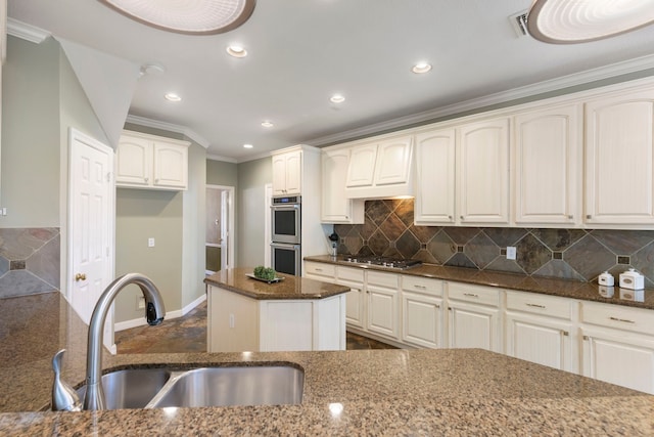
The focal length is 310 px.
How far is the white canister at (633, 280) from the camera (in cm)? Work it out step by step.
Edges: (618, 279), (644, 279)
Real size ≈ 20.0 cm
Size in pixels = 644 - 618 = 26 px
Depth = focal length * real size / size in pixels = 310 * 20.0 / 26 = 238.5 cm
